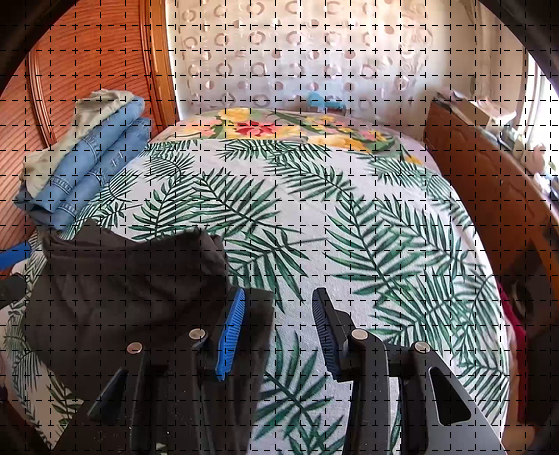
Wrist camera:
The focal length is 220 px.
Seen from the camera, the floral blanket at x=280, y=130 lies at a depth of 1010 mm.
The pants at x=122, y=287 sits 128 mm from the camera.
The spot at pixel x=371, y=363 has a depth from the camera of 65 mm.
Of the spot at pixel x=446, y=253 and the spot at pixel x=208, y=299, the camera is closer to the spot at pixel x=208, y=299.
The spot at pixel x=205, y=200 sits 223 mm from the camera.
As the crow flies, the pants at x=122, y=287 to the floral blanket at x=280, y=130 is 1066 mm.
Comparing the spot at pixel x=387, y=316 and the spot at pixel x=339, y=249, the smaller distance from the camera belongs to the spot at pixel x=387, y=316.
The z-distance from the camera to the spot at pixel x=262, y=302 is 140 mm.
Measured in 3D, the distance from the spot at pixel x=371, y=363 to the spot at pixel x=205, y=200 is 213 mm.
